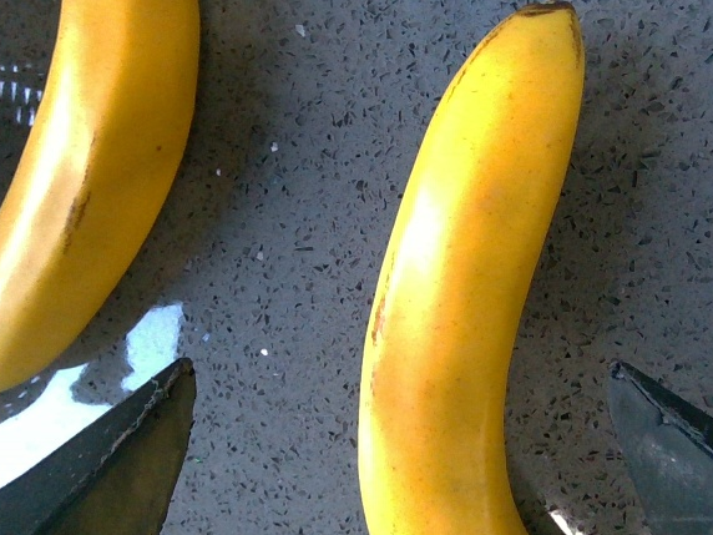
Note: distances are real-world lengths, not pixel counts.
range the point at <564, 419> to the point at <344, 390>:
67 mm
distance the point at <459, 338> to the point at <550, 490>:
69 mm
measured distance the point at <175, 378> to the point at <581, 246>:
113 mm
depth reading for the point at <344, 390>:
162 mm
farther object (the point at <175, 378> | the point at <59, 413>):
the point at <59, 413>
